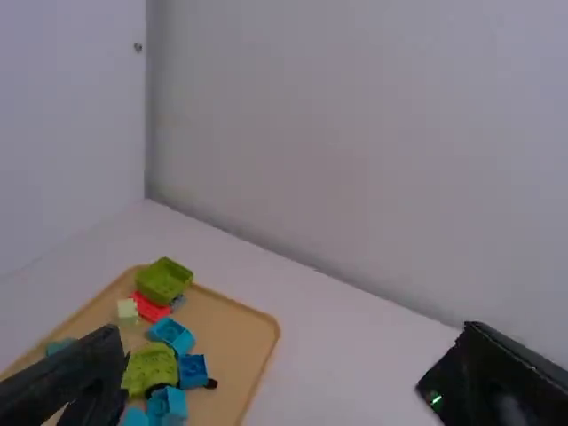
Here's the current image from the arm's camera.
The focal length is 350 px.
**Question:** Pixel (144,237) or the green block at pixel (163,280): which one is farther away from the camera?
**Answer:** That's pixel (144,237).

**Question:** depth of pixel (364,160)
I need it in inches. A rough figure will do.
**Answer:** It's 23 in away.

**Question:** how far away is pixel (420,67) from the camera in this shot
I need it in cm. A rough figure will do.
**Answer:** Somewhere near 50 cm.

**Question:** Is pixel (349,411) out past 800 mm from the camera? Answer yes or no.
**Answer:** no

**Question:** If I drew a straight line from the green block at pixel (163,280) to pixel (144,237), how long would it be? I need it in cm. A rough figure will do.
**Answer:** roughly 17 cm

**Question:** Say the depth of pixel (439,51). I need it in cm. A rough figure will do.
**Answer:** The depth is 48 cm.

